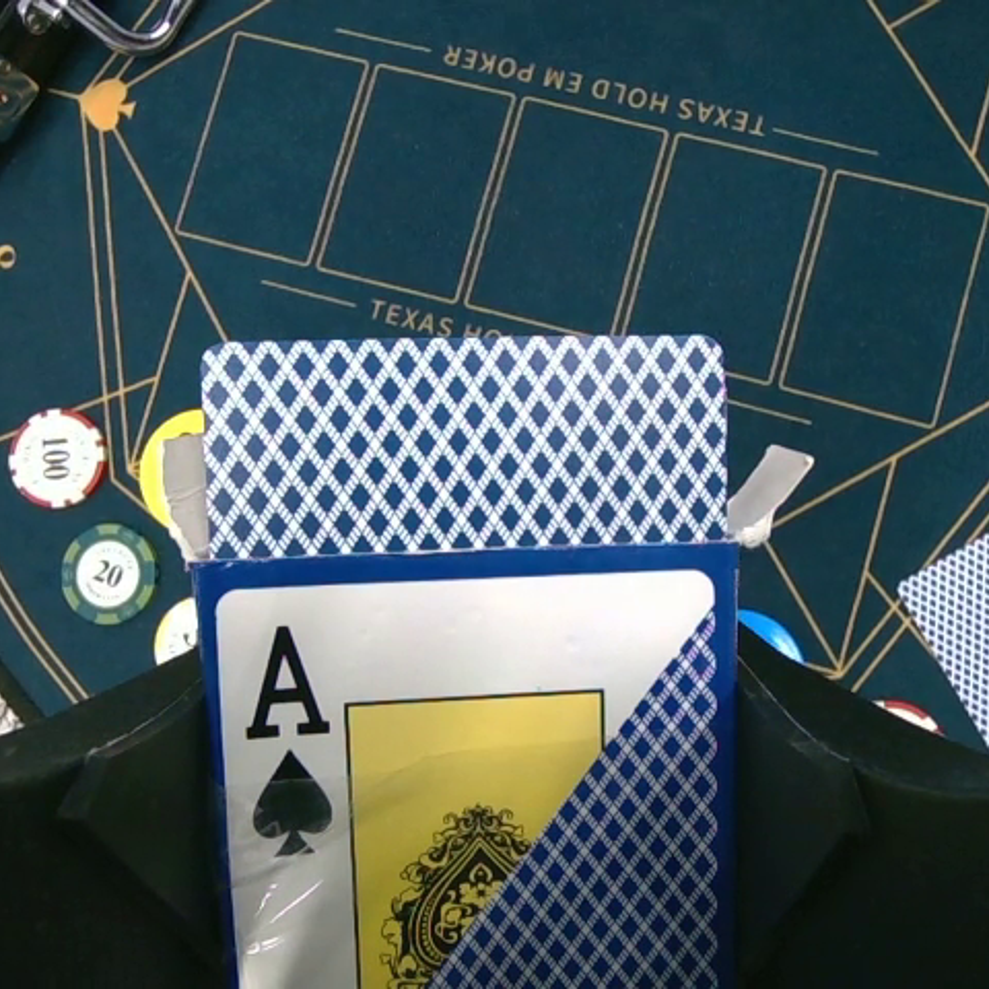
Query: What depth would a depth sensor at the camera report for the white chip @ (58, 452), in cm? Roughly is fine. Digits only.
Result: 33
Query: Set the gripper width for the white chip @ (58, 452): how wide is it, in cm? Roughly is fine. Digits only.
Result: 4
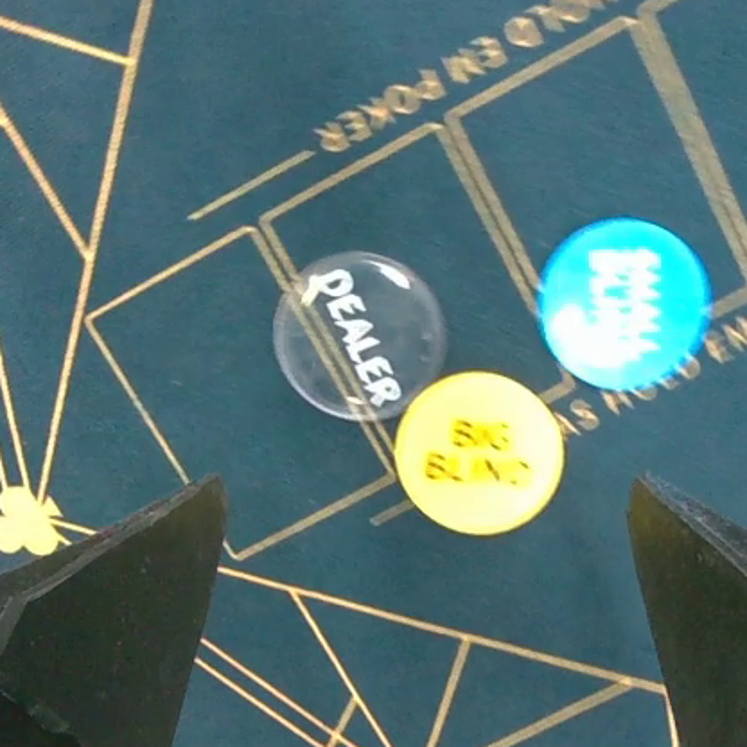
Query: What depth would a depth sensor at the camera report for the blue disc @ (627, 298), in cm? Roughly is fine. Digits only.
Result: 21
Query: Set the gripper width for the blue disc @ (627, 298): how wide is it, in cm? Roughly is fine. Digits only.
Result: 5
